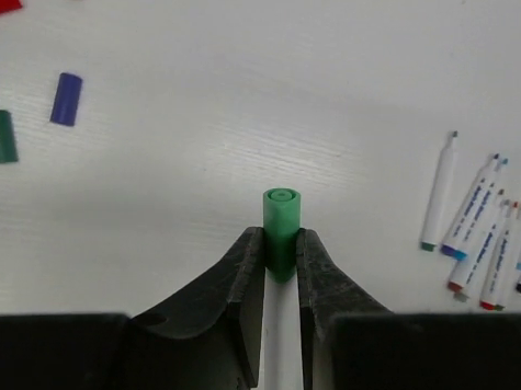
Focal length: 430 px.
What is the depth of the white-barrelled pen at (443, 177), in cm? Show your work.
True span ≈ 11.1 cm
Opposite edges: (426, 250), (454, 132)
Span in the image = √((454 − 426)² + (250 − 132)²) = 121 px
Depth = focal length × true span ÷ span in the image = 430 × 11.1 ÷ 121 = 39.4 cm
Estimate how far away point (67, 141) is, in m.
0.26
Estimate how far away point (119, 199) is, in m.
0.28
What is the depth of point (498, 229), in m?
0.42
